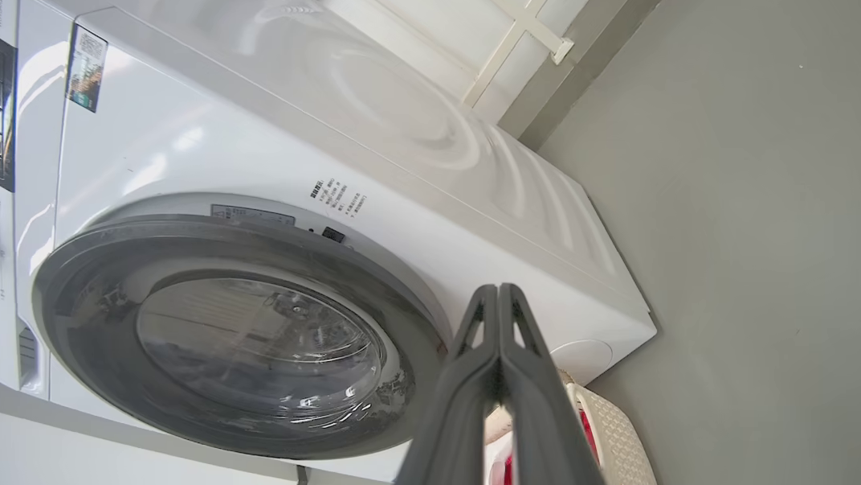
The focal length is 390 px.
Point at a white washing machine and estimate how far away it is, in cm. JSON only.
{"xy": [251, 209], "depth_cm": 41.5}
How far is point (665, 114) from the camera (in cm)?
87.6
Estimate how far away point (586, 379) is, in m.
0.658
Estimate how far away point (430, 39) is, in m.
1.326
